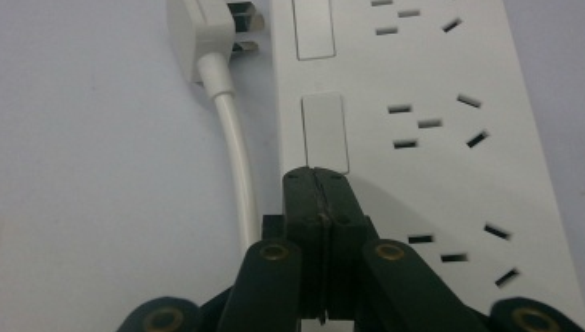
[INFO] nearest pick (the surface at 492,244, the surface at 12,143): surface at 492,244
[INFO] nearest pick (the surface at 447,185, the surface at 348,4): surface at 447,185
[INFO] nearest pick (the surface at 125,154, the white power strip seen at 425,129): white power strip seen at 425,129
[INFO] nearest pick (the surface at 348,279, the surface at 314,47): surface at 348,279
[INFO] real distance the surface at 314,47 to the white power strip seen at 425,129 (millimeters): 49
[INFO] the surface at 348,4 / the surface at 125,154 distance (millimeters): 112
